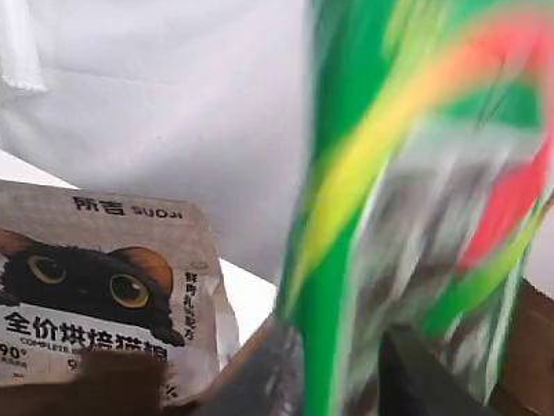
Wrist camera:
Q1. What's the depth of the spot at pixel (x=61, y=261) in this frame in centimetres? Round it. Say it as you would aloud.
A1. Forty-three centimetres.

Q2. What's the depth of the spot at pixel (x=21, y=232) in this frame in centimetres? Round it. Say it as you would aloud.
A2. Forty-one centimetres.

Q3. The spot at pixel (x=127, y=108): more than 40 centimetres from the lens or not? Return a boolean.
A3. True

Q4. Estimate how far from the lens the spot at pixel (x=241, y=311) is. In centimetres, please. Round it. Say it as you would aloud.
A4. Sixty-four centimetres.

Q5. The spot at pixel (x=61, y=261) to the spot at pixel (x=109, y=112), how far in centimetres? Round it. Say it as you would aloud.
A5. Forty-seven centimetres.

